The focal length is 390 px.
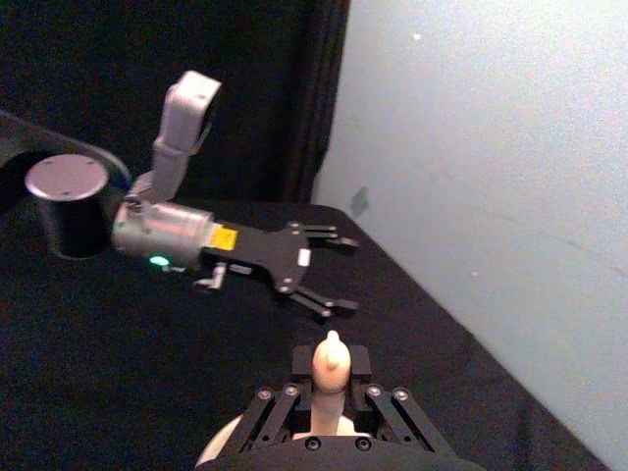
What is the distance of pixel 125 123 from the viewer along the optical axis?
830 millimetres

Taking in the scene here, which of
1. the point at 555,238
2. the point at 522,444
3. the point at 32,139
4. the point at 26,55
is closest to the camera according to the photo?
the point at 32,139

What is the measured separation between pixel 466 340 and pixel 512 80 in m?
0.343

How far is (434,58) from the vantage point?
24.07 inches

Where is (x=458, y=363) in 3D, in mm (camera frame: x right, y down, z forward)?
(183, 159, 479)

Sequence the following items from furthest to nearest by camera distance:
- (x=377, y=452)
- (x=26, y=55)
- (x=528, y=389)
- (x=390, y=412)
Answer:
(x=26, y=55) > (x=528, y=389) > (x=390, y=412) > (x=377, y=452)

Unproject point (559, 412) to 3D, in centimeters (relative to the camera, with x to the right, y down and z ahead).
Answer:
(28.1, 20.0, 43.4)

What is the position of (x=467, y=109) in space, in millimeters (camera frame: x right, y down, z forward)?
(223, -182, 552)

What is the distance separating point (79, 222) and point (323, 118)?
2.308ft

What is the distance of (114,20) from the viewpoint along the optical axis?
743 millimetres

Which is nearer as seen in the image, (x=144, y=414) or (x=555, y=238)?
(x=144, y=414)

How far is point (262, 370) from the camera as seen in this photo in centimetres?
40.8

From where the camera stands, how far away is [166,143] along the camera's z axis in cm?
26.2

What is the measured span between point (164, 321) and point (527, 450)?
40.7 centimetres

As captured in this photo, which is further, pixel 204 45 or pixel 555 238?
pixel 204 45

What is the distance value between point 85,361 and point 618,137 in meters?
0.566

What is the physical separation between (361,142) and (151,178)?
23.11 inches

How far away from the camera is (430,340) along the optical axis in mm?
512

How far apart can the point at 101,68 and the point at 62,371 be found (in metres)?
0.650

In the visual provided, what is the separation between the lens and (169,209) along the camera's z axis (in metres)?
0.342

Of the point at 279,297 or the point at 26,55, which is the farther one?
the point at 26,55

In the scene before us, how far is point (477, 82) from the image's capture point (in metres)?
0.535

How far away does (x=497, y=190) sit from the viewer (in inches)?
20.01
